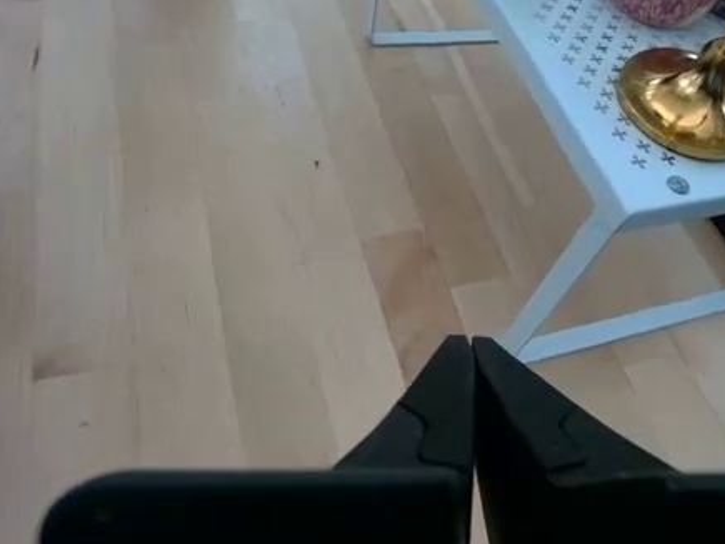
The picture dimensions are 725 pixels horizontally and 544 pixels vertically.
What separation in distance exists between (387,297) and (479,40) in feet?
0.959

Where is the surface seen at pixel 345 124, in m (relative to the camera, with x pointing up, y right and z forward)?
(0.112, -0.011, 0.413)

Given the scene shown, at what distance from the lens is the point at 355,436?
0.953ft

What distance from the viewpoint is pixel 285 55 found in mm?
446

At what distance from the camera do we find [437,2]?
516mm

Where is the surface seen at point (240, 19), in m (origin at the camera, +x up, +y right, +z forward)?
(0.212, -0.101, 0.464)

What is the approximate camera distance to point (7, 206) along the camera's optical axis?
13.52 inches

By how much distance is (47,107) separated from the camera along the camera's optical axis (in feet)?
1.273

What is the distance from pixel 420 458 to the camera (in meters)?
0.060

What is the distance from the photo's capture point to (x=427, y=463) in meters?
0.059

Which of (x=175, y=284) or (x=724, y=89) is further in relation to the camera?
(x=175, y=284)

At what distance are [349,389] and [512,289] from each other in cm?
12.9

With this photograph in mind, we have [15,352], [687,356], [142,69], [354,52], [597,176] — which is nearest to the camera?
[597,176]

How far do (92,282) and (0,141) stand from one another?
12.6cm

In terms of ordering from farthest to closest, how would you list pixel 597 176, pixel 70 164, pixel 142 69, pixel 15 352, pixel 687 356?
pixel 142 69 → pixel 70 164 → pixel 687 356 → pixel 15 352 → pixel 597 176

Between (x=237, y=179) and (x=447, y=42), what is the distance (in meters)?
0.243

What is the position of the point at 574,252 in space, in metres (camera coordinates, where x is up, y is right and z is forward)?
(0.009, 0.095, 0.232)

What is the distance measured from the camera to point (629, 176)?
7.95 inches

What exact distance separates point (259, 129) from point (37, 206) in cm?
14.7

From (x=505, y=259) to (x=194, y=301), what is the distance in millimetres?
201

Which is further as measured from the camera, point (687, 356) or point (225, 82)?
point (225, 82)

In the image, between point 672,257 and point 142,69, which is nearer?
point 672,257

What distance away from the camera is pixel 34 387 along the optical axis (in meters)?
0.288
